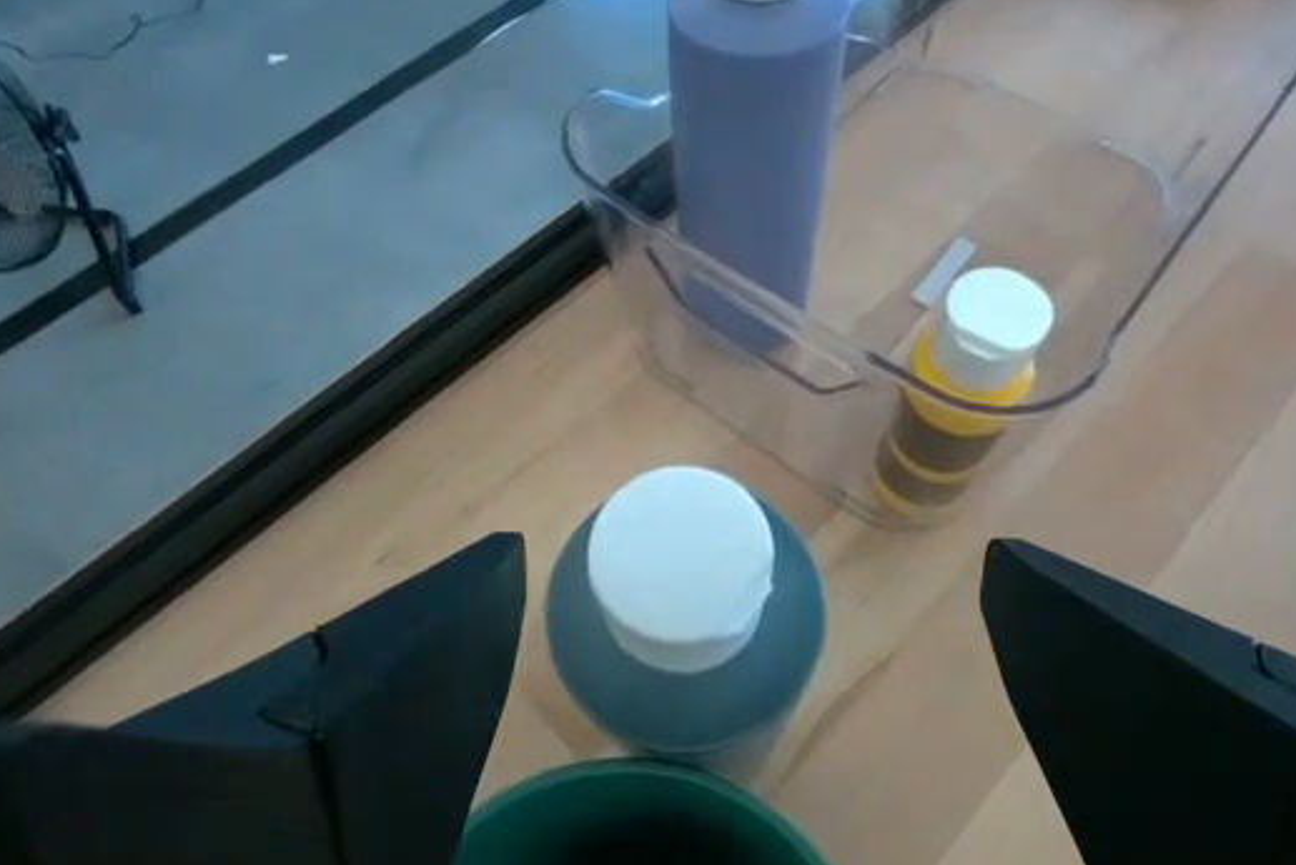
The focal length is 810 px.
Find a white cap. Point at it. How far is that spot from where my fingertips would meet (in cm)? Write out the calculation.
Where the fingertips would meet: at (752, 571), depth: about 11.0 cm
White cap: at (683, 542), depth: about 11.9 cm
Ahead = object depth - fingertip depth = 11.9 - 11.0 = 0.9 cm
Right of the fingertips: about -0.9 cm
Down from the fingertips: about -0.2 cm
Total distance = sqrt(ahead^2 + right^2 + down^2) = sqrt(0.9^2 + (-0.9)^2 + (-0.2)^2) = 1.3 cm
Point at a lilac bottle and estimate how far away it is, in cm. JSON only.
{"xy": [755, 18], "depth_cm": 20.8}
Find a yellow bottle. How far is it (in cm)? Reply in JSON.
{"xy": [973, 359], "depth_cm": 21.0}
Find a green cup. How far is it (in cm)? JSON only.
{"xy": [615, 813], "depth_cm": 15.5}
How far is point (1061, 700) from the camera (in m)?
0.09
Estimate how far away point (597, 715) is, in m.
0.14
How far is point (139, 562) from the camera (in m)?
0.28
